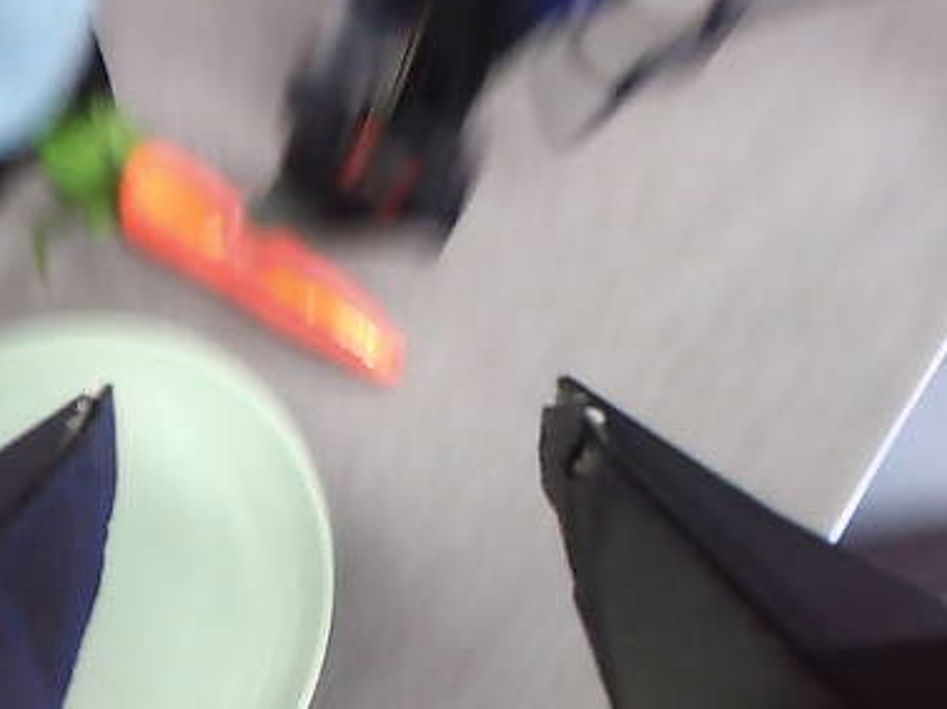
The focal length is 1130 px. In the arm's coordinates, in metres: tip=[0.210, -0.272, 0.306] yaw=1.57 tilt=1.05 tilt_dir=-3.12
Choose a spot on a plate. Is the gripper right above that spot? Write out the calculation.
Plate: at (194, 539)
Going straight down, the gripper lands: below the image
Error right in the image ≈ -0.066 m
Error up in the image ≈ 0.107 m
Image right, in the arm's axes = (cos(yaw), sin(yaw)) = (cos(1.57), sin(1.57)) = (0.001, 1.000)
Image up, in the arm's axes = (-sin(yaw), cos(yaw)) = (-1.000, 0.001)
Move = error right · image right + error up · image up = -0.066 · (0.001, 1.000) + 0.107 · (-1.000, 0.001) = (-0.107, -0.066) m
Goal = tip + move = (0.210, -0.272) + (-0.107, -0.066) = (0.103, -0.338) m
Length of the move = √((-0.107)² + (-0.066)²) = 0.126 m
Lined up (within 0.02 m)? 0.126 ≥ 0.02, so no
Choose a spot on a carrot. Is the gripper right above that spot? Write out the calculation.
Carrot: at (254, 264)
Going straight down, the gripper lands: below the image
Error right in the image ≈ -0.045 m
Error up in the image ≈ 0.215 m
Image right, in the arm's axes = (cos(yaw), sin(yaw)) = (cos(1.57), sin(1.57)) = (0.001, 1.000)
Image up, in the arm's axes = (-sin(yaw), cos(yaw)) = (-1.000, 0.001)
Move = error right · image right + error up · image up = -0.045 · (0.001, 1.000) + 0.215 · (-1.000, 0.001) = (-0.215, -0.045) m
Goal = tip + move = (0.210, -0.272) + (-0.215, -0.045) = (-0.005, -0.317) m
Length of the move = √((-0.215)² + (-0.045)²) = 0.220 m
Lined up (within 0.02 m)? 0.220 ≥ 0.02, so no
